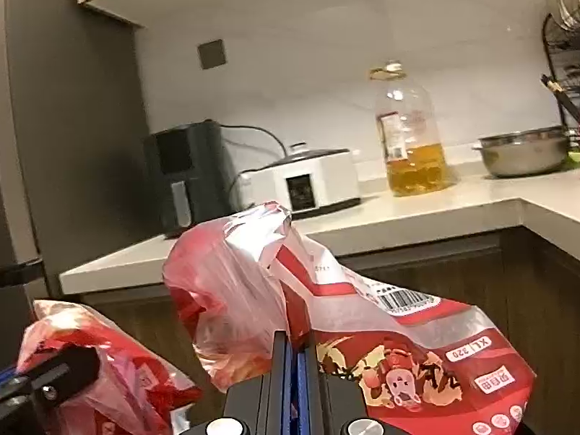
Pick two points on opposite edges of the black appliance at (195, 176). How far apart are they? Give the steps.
Actual size ≈ 22.3 cm
Opposite edges: (153, 187), (230, 168)
Size in the image = √((230 - 153)² + (187 - 168)²) = 79 px
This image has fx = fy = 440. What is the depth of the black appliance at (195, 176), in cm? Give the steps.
Distance from the camera = focal length · actual size / size in the image = 440 · 22.3 / 79 = 124.2 cm
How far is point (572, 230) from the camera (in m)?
0.442
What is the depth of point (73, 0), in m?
1.031
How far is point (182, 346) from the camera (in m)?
0.897
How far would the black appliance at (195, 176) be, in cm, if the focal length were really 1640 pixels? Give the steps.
Distance from the camera = focal length · actual size / size in the image = 1640 · 22.3 / 79 = 462.9 cm
